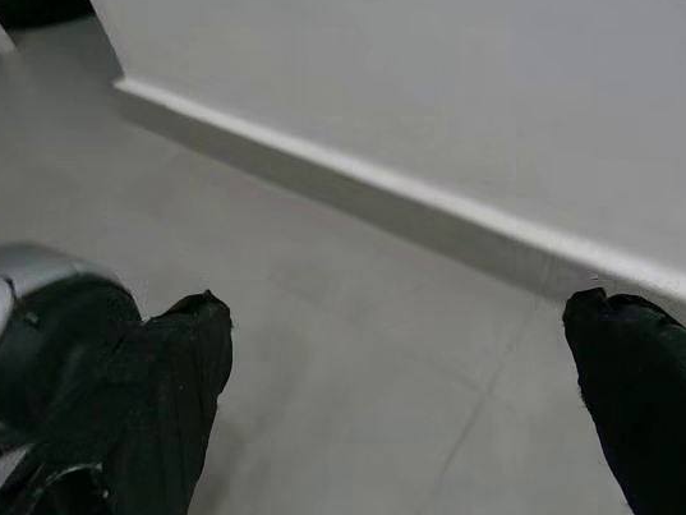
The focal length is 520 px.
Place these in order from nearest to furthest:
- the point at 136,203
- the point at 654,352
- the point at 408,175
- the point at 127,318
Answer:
the point at 654,352
the point at 127,318
the point at 408,175
the point at 136,203

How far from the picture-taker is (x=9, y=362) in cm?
26.2

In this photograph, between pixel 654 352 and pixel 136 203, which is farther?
pixel 136 203

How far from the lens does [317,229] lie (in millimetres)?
834

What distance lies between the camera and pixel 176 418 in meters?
0.077

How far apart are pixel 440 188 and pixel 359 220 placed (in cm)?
16.2

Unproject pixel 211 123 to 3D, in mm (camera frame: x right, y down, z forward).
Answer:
(-231, -235, 910)

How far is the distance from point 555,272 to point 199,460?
0.647 m

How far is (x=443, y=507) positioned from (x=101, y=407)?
0.566 metres

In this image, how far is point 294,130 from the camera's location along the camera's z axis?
2.719ft

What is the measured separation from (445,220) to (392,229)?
103 millimetres

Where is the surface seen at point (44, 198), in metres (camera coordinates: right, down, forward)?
(-0.536, -0.106, 0.934)

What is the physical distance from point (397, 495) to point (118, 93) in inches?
36.49

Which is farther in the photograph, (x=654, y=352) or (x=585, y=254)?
(x=585, y=254)

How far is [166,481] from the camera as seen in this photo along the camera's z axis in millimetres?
74

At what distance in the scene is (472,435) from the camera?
1.959ft

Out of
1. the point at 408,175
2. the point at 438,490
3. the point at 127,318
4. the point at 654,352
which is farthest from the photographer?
the point at 408,175

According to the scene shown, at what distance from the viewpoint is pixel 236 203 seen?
0.881m

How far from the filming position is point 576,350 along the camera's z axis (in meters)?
0.097

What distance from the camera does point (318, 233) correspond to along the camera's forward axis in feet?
2.726

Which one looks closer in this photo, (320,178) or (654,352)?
(654,352)

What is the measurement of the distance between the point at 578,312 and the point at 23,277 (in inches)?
11.17

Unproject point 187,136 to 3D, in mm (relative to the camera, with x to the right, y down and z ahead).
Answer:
(-295, -230, 983)
